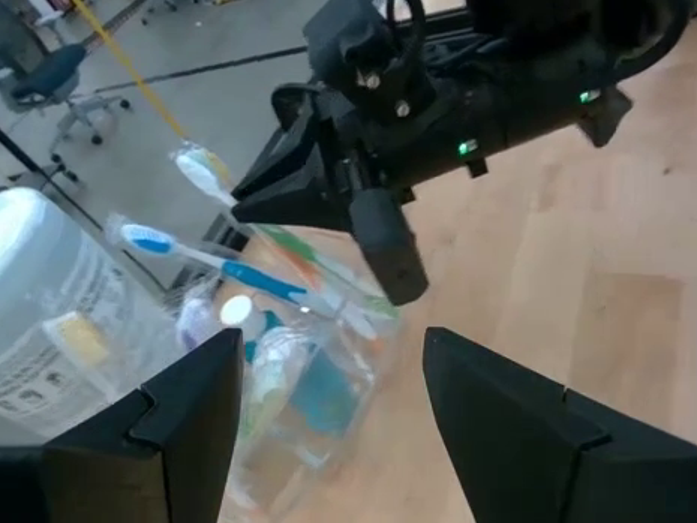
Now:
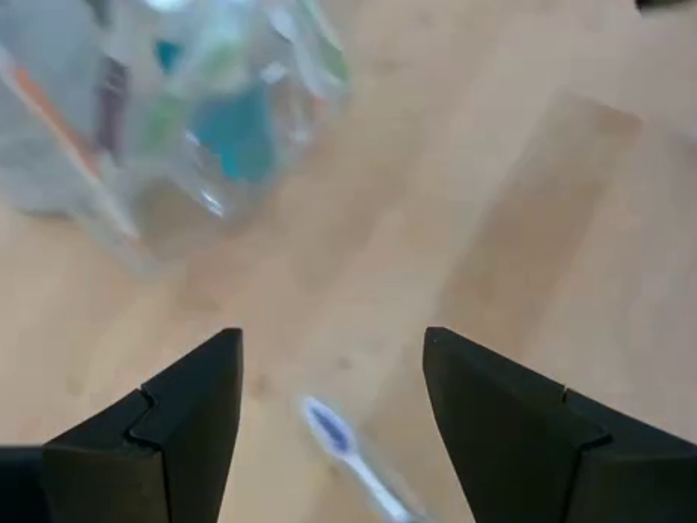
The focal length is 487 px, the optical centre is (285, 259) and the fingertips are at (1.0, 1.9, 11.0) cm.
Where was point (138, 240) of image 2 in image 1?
[255, 510]
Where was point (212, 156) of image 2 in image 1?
[299, 420]
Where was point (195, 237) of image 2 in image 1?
[301, 491]
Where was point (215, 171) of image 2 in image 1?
[305, 429]
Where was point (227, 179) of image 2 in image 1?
[319, 434]
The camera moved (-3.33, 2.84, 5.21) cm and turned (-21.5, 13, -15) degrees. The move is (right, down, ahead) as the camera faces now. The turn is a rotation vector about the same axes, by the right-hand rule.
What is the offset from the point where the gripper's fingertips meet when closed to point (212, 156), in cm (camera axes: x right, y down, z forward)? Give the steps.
Same point in image 1: (299, 420)
Lens distortion: small
With the camera's turn undone = (299, 420) rotated by (21.5, -13, 15) degrees = (171, 218)
Disparity in y = 218 - 156 = 62 px
Pixels from centre = 218 - 259 = -41 px
Depth = (focal length * move down - pixels from centre * move ahead) / disparity = (487 * 2.84 - (-41) * 5.21) / 62 = (1383.08 - (-213.61)) / 62 = 1596.69 / 62 = 25.8 cm
Right of the camera = (x - centre x) * depth / focal length = (212 - 285) * 25.8 / 487 = -3.9 cm
Down from the camera = (y - centre y) * depth / focal length = (156 - 259) * 25.8 / 487 = -5.5 cm
Offset = (right, down, depth) - fingertips = (-3.9, -5.5, 25.8) - (1.0, 1.9, 11.0) = (-4.9, -7.4, 14.8) cm
Between the fingers? no
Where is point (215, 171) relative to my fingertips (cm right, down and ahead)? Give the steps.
Same point in image 1: (305, 429)
Lens distortion: small
With the camera's turn undone = (305, 429) rotated by (21.5, -13, 15) degrees = (175, 228)
Disparity in y = 228 - 171 = 57 px
Pixels from centre = 228 - 259 = -31 px
Depth = (focal length * move down - pixels from centre * move ahead) / disparity = (487 * 2.84 - (-31) * 5.21) / 57 = (1383.08 - (-161.51)) / 57 = 1544.59 / 57 = 27.1 cm
Right of the camera = (x - centre x) * depth / focal length = (215 - 285) * 27.1 / 487 = -3.9 cm
Down from the camera = (y - centre y) * depth / focal length = (171 - 259) * 27.1 / 487 = -4.9 cm
Offset = (right, down, depth) - fingertips = (-3.9, -4.9, 27.1) - (1.0, 1.9, 11.0) = (-4.9, -6.8, 16.1) cm
Between the fingers? no
